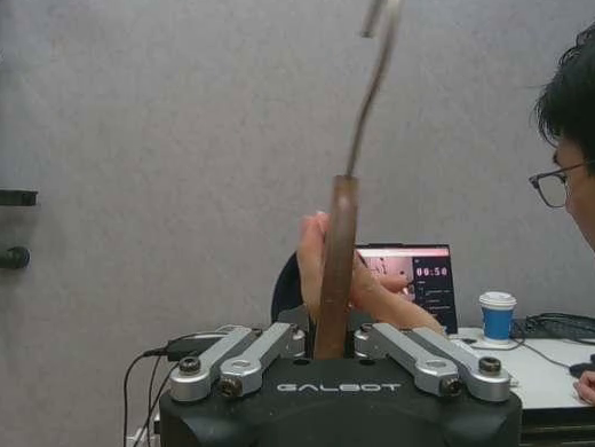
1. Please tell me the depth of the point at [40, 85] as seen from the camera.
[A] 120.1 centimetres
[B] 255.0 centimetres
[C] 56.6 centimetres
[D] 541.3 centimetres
[A]
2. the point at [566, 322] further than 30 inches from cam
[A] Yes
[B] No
[A]
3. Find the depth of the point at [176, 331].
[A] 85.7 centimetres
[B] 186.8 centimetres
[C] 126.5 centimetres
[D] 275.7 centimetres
[C]
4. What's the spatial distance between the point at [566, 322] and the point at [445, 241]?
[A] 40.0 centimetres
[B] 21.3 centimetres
[A]
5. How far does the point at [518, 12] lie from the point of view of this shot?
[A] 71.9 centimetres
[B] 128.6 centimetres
[B]
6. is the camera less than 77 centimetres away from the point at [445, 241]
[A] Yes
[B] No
[B]
